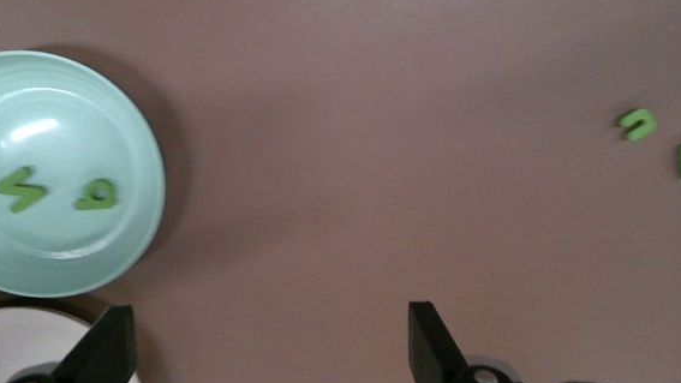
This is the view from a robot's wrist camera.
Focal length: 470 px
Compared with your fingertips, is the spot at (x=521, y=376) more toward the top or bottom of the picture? Bottom.
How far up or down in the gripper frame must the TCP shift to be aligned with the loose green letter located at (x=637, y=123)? Up: 4.7 centimetres.
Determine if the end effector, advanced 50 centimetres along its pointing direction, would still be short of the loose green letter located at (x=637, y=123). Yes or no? No.
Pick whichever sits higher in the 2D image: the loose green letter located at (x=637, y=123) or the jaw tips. The loose green letter located at (x=637, y=123).
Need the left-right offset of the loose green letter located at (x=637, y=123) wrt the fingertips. Right: 30.1 centimetres.
